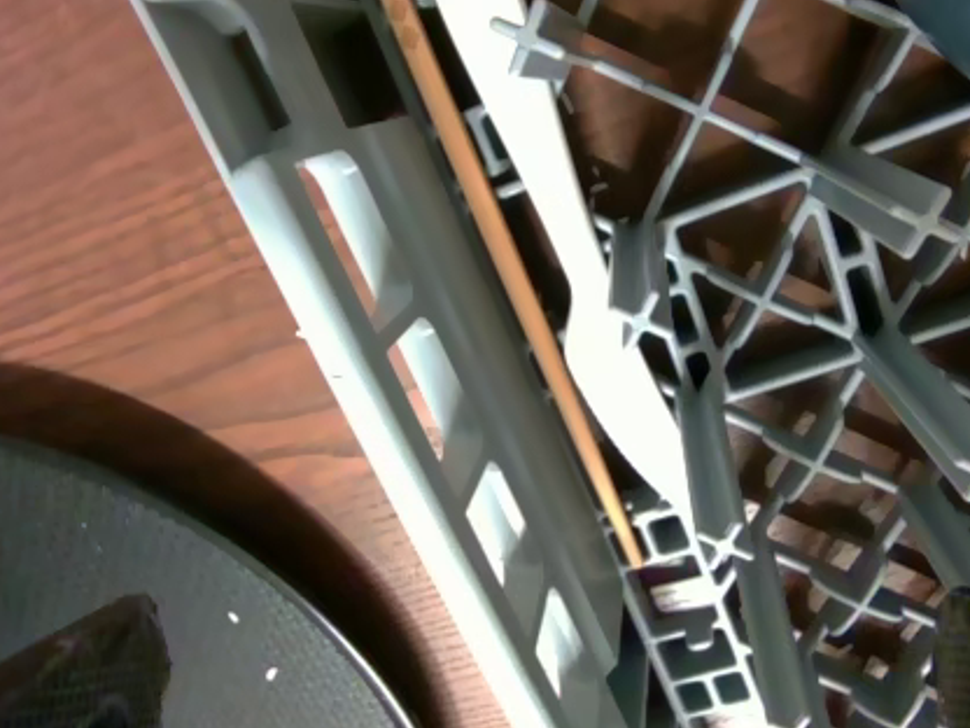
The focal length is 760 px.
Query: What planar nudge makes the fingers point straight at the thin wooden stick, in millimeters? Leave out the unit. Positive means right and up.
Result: (-40, 78)
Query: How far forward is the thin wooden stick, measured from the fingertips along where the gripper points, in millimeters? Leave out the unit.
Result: 144
